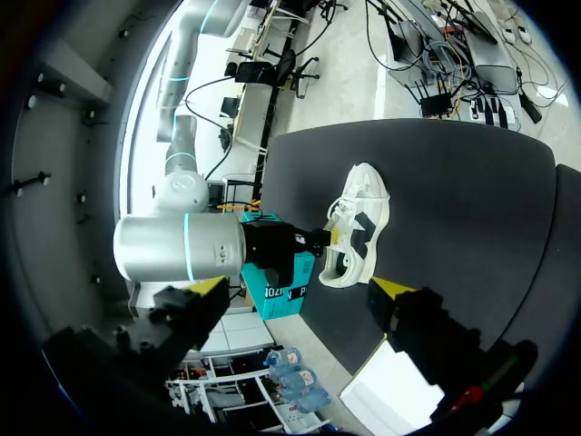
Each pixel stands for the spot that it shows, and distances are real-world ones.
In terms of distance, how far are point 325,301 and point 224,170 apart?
303.8cm

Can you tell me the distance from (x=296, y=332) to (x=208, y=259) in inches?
96.26

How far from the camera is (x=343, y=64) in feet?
5.077

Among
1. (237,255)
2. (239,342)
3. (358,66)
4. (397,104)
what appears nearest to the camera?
(237,255)

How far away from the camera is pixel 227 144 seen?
272.9 cm

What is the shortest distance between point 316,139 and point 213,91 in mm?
2934

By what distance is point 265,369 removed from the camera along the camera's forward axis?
207.1cm

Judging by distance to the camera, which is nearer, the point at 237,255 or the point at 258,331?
the point at 237,255

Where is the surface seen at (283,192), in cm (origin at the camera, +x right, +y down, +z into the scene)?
(-5.0, -9.7, 86.2)

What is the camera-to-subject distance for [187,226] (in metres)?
0.217

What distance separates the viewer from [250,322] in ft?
9.811

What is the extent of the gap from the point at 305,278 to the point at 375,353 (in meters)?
0.379

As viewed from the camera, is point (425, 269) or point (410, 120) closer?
point (425, 269)

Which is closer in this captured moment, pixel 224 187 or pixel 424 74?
pixel 424 74

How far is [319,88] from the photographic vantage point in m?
1.948

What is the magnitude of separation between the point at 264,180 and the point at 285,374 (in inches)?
89.87

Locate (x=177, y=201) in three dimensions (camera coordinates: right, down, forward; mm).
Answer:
(-184, -19, 259)

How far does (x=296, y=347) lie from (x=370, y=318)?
2.321 m

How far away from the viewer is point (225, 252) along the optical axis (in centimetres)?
23.1

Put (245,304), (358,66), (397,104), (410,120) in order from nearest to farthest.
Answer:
(410,120) < (397,104) < (358,66) < (245,304)

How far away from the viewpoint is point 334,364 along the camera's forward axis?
1.480 meters

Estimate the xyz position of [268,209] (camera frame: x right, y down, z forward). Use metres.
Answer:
(-0.142, -0.022, 1.022)

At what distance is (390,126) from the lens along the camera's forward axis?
375 mm
